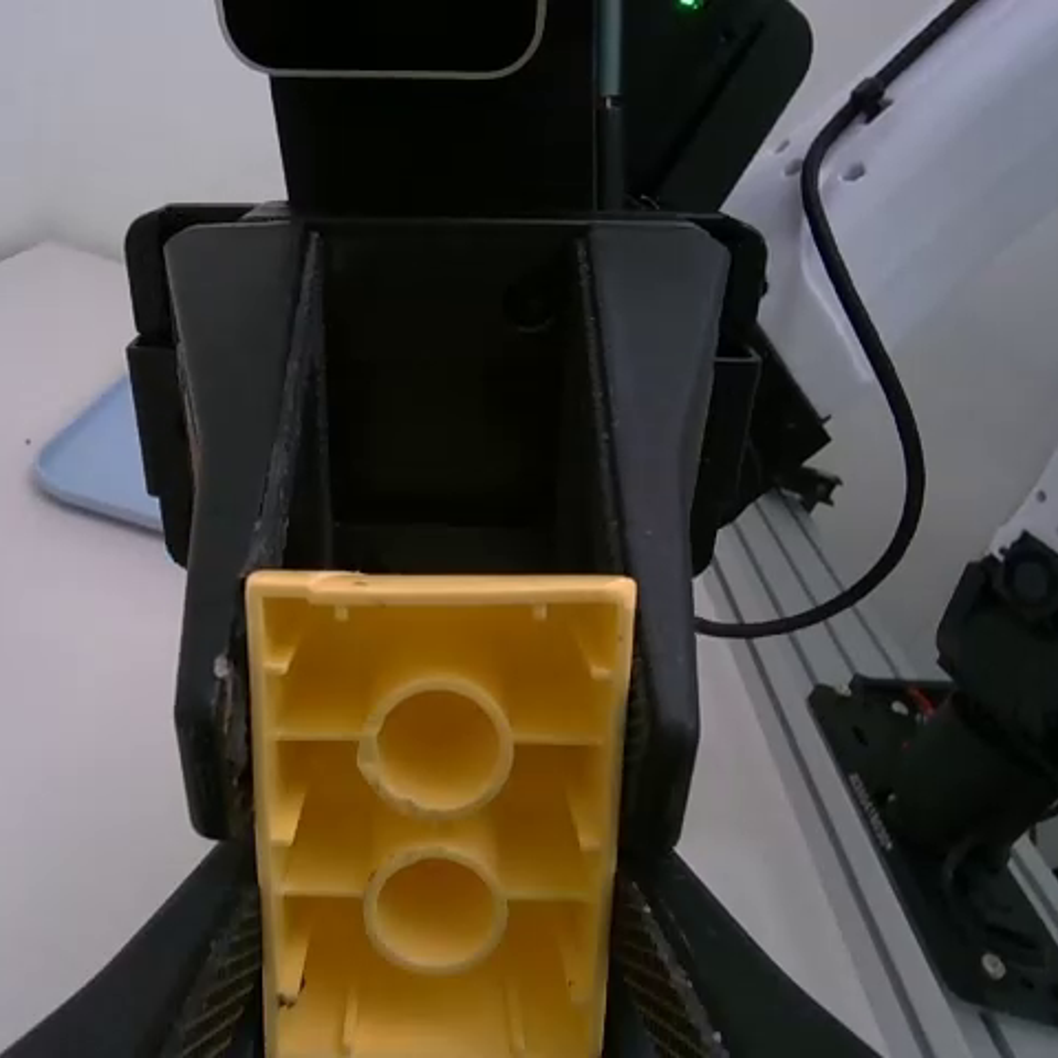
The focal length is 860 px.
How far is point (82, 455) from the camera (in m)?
0.55
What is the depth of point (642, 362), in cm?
9.7
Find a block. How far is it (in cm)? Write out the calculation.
Pixel: (441, 818)
Edge pixels: (256, 814), (618, 814)
Size in pixels = 618 - 256 = 362 px
Real size ≈ 3.1 cm
Distance from the camera = focal length * real size / size in pixels = 860 * 3.1 / 362 = 7.4 cm
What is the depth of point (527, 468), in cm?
14.1
